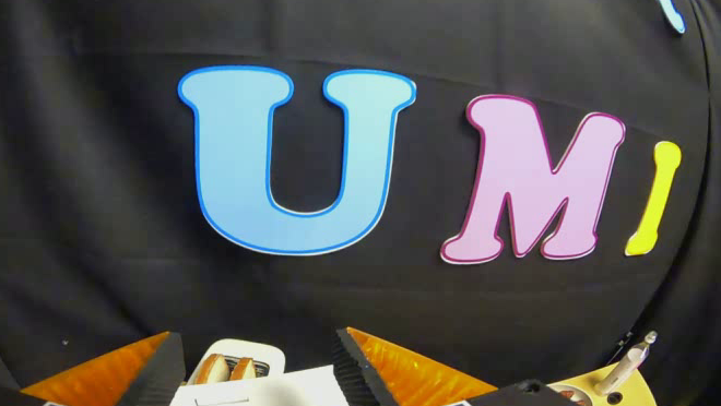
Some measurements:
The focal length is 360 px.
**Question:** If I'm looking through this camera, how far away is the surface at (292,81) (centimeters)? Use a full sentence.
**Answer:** The surface at (292,81) is at a depth of 45.1 centimeters.

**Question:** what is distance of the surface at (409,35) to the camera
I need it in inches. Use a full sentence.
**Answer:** Seen from the camera, the surface at (409,35) lies at a depth of 17.9 inches.

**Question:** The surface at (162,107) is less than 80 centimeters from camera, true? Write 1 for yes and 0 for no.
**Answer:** 1

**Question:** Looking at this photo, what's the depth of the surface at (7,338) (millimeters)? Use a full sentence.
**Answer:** Seen from the camera, the surface at (7,338) lies at a depth of 399 millimeters.

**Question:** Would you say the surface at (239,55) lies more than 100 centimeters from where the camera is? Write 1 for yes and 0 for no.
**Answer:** 0

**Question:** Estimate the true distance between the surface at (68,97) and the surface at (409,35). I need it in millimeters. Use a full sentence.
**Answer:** In the real scene, the surface at (68,97) and the surface at (409,35) are separated by 546 millimeters, point to point.

